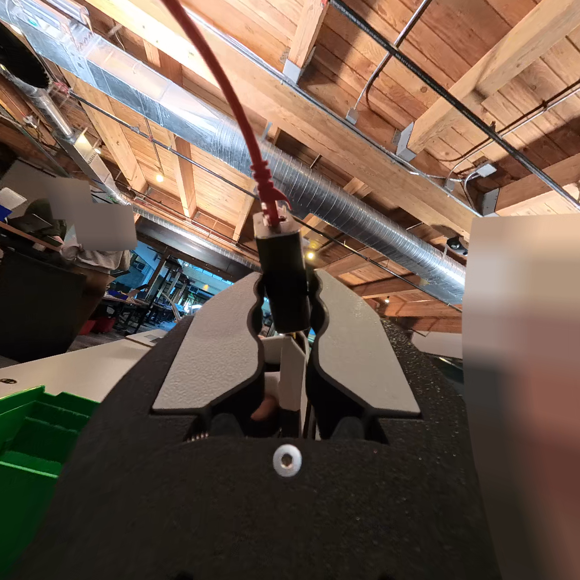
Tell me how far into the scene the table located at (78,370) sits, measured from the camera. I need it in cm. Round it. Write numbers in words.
Eighty-nine centimetres
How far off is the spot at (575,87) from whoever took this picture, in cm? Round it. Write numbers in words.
One hundred seventy-five centimetres
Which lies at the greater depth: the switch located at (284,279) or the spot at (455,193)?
The spot at (455,193)
